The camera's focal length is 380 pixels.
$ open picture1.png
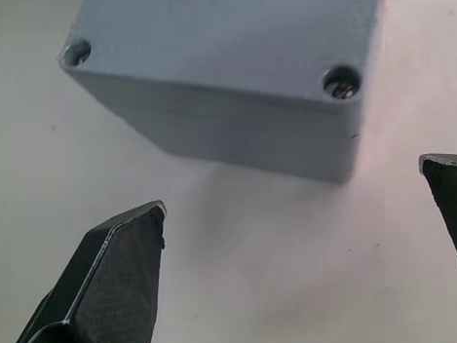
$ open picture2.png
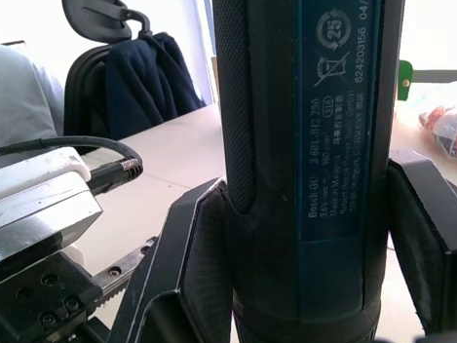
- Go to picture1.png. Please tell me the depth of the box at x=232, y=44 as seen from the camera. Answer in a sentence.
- From where the picture was taken, the box at x=232, y=44 is about 7.9 cm away.
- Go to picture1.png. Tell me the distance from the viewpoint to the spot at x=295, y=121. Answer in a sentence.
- Measured from the camera, the spot at x=295, y=121 is 8.3 cm away.
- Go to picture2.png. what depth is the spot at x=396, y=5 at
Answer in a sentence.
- The camera is separated from the spot at x=396, y=5 by 6.1 cm.
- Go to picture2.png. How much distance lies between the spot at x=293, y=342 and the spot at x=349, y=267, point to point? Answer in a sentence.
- The distance from the spot at x=293, y=342 to the spot at x=349, y=267 is 2.2 cm.
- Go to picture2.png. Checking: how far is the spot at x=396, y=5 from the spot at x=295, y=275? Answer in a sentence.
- The actual distance between the spot at x=396, y=5 and the spot at x=295, y=275 is close to 5.4 cm.
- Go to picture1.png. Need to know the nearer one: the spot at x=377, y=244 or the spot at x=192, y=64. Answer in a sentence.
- Between the spot at x=377, y=244 and the spot at x=192, y=64, the one that comes first in depth is the spot at x=192, y=64.
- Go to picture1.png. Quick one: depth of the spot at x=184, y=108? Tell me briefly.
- The spot at x=184, y=108 sits 9.2 cm from the camera.
